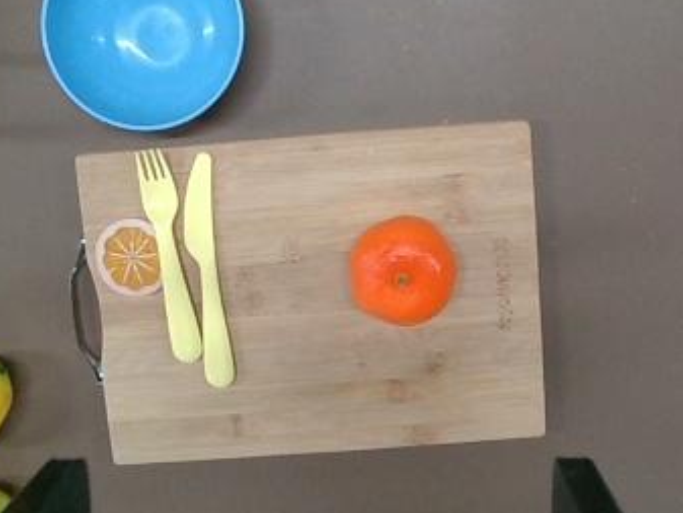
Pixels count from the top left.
Operator: Distance from point 394,434 to point 153,61 (mm)? A rough figure will do. Leave out the unit.
Robot: 325
Operator: What's the depth of point 637,236 in this frame (mm)? A rough figure will do. Leave out the unit.
Robot: 575
Operator: Is point 175,149 less than 300 mm out from the lens? Write 1 for yes and 0 for no.
Robot: 0
Operator: Please compute the straight-line distance between point 665,323 and point 645,270. I need it in mm. A rough figure will do. Leave out the unit.
Robot: 44
